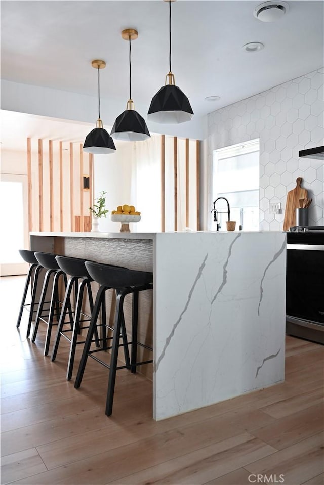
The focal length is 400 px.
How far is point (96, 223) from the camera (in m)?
3.801
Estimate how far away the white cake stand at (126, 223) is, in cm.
303.7
